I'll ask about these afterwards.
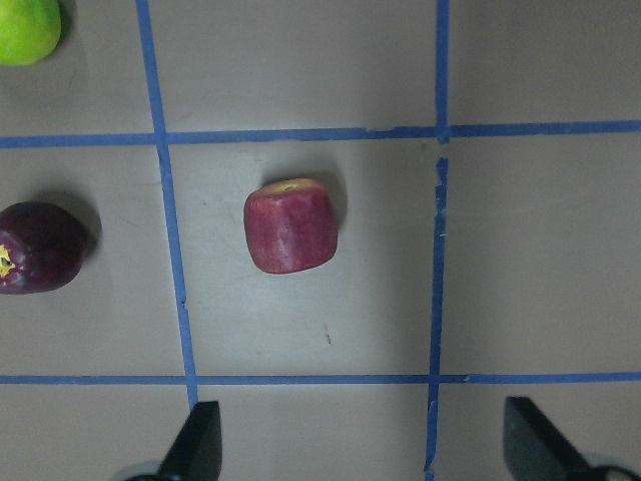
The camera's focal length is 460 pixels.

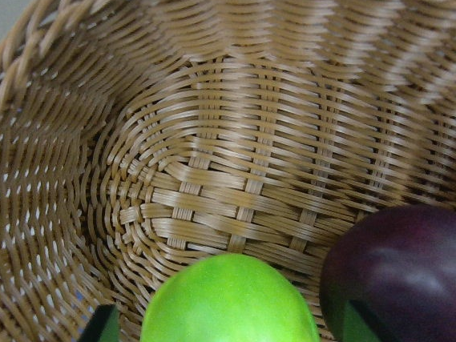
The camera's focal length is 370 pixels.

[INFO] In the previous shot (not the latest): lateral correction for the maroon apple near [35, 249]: left
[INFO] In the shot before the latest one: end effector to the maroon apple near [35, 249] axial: 8 inches
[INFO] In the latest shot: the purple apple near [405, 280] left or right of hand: right
